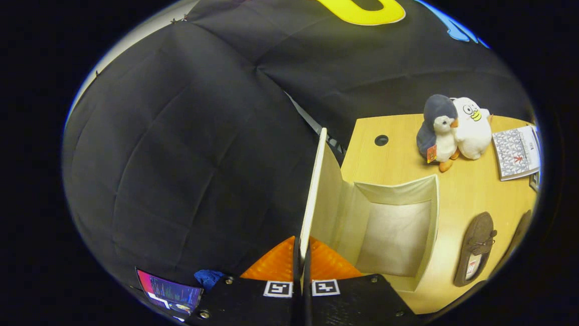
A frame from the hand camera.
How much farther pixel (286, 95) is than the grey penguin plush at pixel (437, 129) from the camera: 57.3 cm.
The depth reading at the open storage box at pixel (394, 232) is 33.1 cm.
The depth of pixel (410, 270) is 23.0 cm.
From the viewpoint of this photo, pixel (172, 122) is 56.0 cm away.
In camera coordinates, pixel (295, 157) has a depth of 89.3 cm.
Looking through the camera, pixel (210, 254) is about 67.5 cm away.
